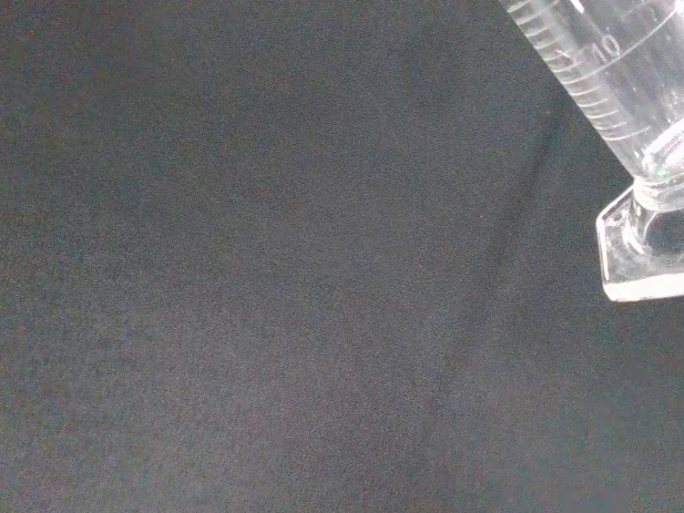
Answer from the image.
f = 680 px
the camera and the surface at (503,404) more than 30 inches apart?
Answer:
No
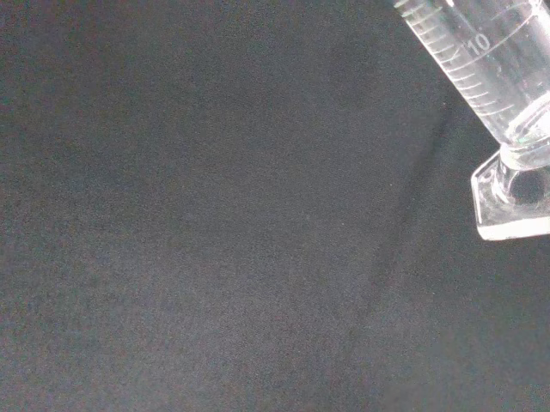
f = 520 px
the camera and the surface at (364,240) more than 23 inches apart?
Answer:
No
